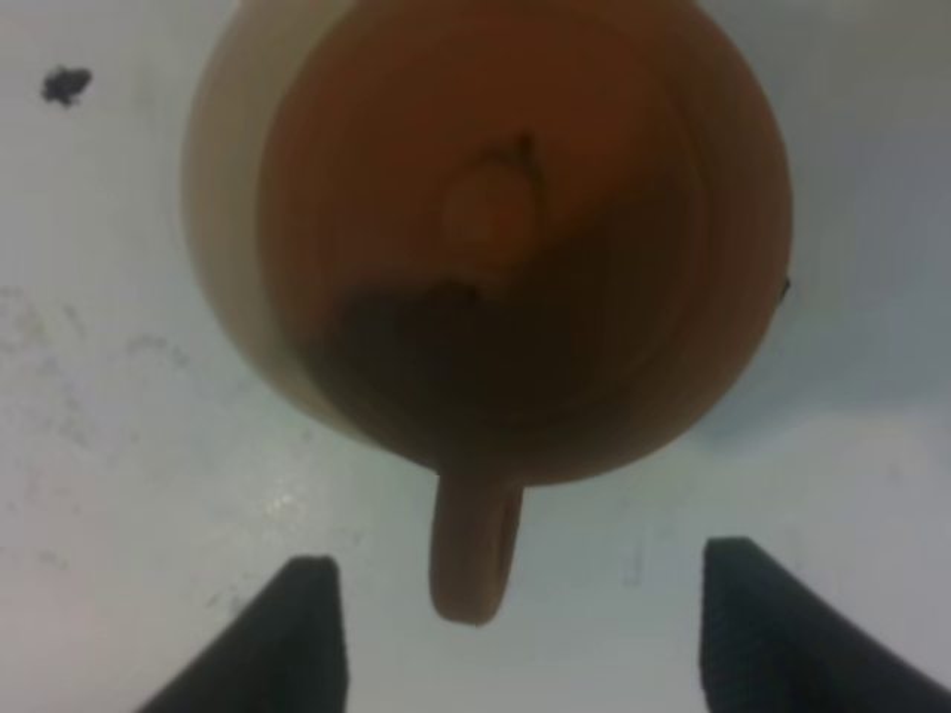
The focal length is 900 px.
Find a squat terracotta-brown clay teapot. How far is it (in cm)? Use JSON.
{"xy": [523, 199], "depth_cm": 12.4}
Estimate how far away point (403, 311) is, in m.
0.129
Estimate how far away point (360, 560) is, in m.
0.206
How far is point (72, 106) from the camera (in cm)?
18.9
